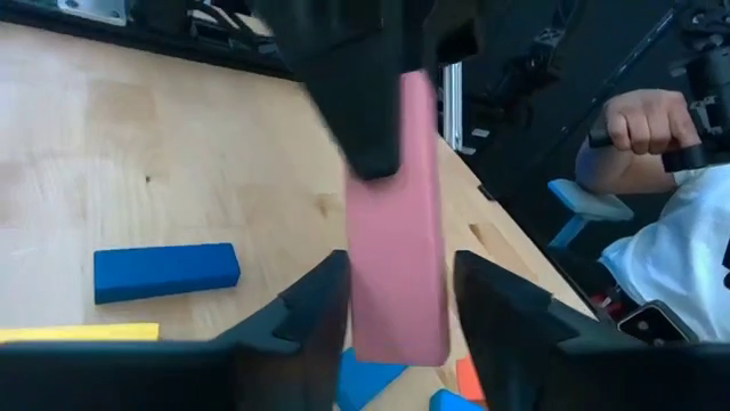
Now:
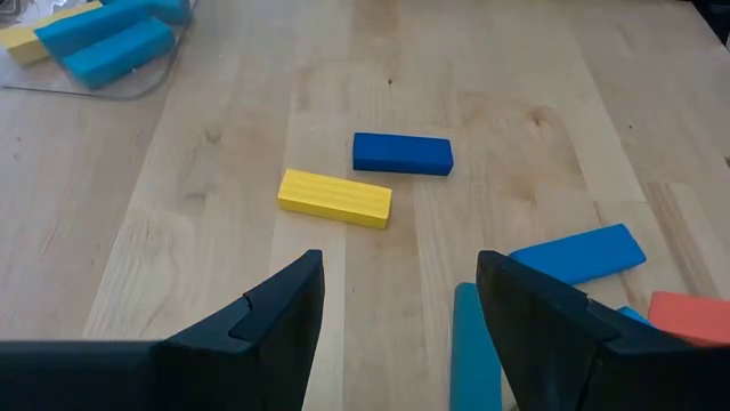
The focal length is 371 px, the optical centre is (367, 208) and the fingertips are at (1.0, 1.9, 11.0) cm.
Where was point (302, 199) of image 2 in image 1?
out of view
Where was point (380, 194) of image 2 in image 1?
[142, 334]
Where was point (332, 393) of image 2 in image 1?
out of view
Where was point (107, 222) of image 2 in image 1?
out of view
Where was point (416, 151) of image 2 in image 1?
[190, 263]
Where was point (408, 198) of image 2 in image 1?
[187, 327]
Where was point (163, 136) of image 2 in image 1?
out of view
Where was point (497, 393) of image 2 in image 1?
out of view
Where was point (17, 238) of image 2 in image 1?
out of view
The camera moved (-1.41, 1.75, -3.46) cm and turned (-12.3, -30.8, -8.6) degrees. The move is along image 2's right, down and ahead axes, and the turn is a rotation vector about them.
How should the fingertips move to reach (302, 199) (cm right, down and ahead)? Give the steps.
Same point in image 1: out of view, so can't triangulate
Depth ≈ 23.7 cm
Right of the camera = (x - centre x) × depth / focal length = (302 - 367) × 23.7 / 371 = -4.2 cm
Down from the camera = (y - centre y) × depth / focal length = (199 - 208) × 23.7 / 371 = -0.6 cm
From the fingertips = (right, down, depth) - fingertips = (-4.2, -0.6, 23.7) - (1.0, 1.9, 11.0) = (-5.2, -2.5, 12.7) cm
Would closing now pinch that exact spot? no
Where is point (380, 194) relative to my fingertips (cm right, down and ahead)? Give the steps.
Same point in image 1: (142, 334)
Lens distortion: small
With the camera's turn undone = (142, 334) rotated by (12.3, 30.8, 8.6) degrees = (360, 222)
Shift in y = 222 - 194 = 28 px
Pixels from centre = 222 - 208 = 14 px
Depth = (focal length × move down - pixels from centre × move ahead) / shift = (371 × 1.75 - 14 × (-3.46)) / 28 = (649.25 - (-48.44)) / 28 = 697.69 / 28 = 24.9 cm
Right of the camera = (x - centre x) × depth / focal length = (380 - 367) × 24.9 / 371 = 0.9 cm
Down from the camera = (y - centre y) × depth / focal length = (194 - 208) × 24.9 / 371 = -0.9 cm
From the fingertips = (right, down, depth) - fingertips = (0.9, -0.9, 24.9) - (1.0, 1.9, 11.0) = (-0.1, -2.8, 13.9) cm
Would closing now pinch that exact spot? no
